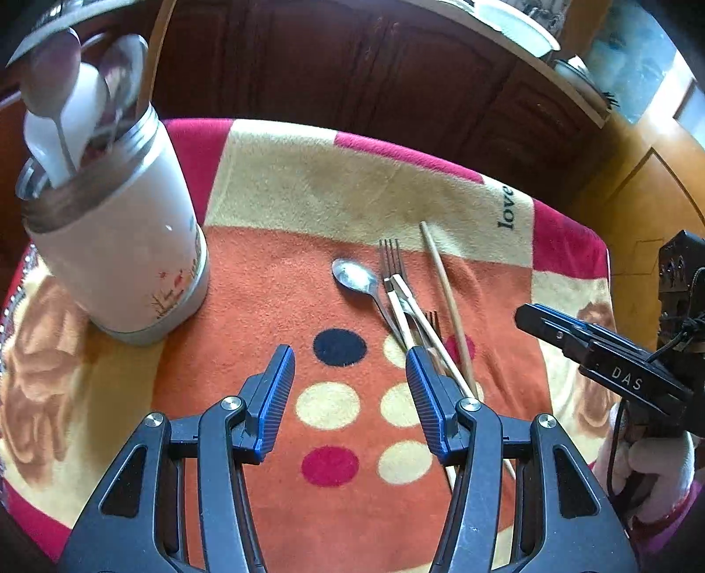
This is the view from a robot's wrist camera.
In this picture, how far from the camera is the white holder near (x=128, y=265)? Give it in inches.
=> 3.8
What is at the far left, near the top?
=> A white container of utensils
Which lies at a shorter distance from the camera: the surface at (x=543, y=245) or the spoon near (x=355, y=276)?
=> spoon near (x=355, y=276)
From where this photo was taken, how far away is the surface at (x=555, y=197)? Give it in inches.
=> 35.6
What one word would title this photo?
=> Utensils
Distance between the blanket near (x=282, y=190) and the white holder near (x=128, y=265) please
Give it in inches.
=> 5.6
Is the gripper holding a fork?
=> No, it's empty.
